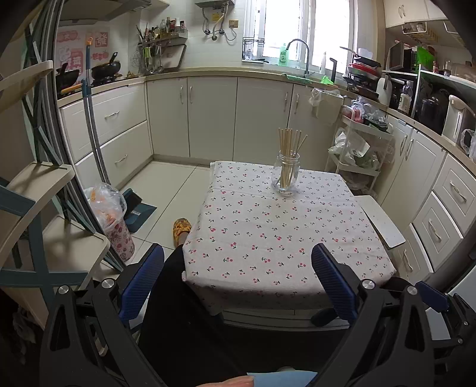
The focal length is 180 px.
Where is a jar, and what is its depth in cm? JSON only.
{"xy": [286, 167], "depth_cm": 54.2}
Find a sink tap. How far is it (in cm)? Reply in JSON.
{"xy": [303, 42], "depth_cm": 106.5}
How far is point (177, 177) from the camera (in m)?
1.388
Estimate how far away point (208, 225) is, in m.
0.445
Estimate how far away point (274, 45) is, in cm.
132.7
